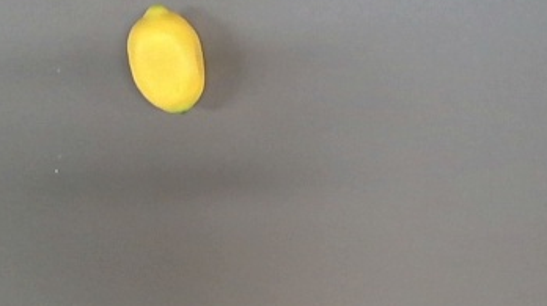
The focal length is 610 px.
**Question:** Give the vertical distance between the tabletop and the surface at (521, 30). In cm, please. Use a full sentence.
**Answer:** The surface at (521, 30) is 0.0 cm above the tabletop.

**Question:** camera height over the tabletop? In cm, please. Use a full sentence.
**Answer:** The camera is 55.7 cm above the tabletop.

